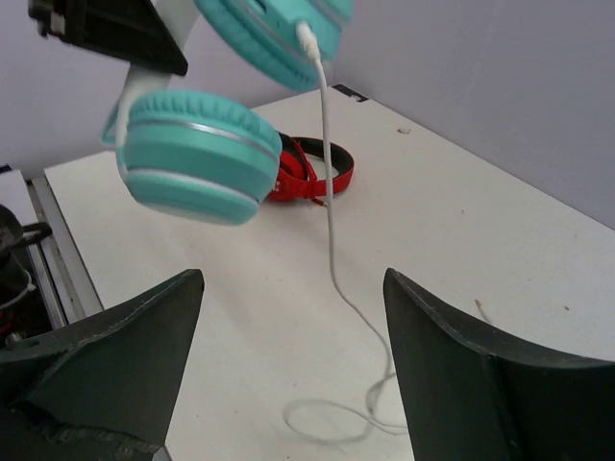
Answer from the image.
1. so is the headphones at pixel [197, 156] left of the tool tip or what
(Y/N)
Y.
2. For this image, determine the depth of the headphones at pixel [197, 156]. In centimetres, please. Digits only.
17.1
